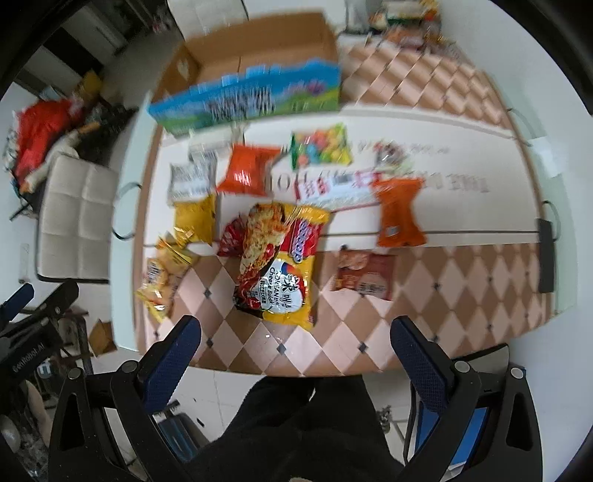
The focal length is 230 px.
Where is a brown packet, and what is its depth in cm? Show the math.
Position in the image: (365, 274)
Opposite edges: (361, 293), (367, 251)
Span in the image = √((367 - 361)² + (293 - 251)²) = 42 px
Real span ≈ 5.6 cm
Distance = focal length · real span / span in the image = 230 · 5.6 / 42 = 30.7 cm
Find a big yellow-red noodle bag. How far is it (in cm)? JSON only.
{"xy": [278, 263], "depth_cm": 27.2}
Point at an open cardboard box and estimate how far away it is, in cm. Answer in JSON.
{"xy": [256, 62], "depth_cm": 36.9}
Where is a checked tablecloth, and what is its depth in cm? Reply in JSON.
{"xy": [463, 296], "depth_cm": 27.1}
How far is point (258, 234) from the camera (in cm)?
28.5
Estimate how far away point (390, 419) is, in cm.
85.1
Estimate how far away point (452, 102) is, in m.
0.308
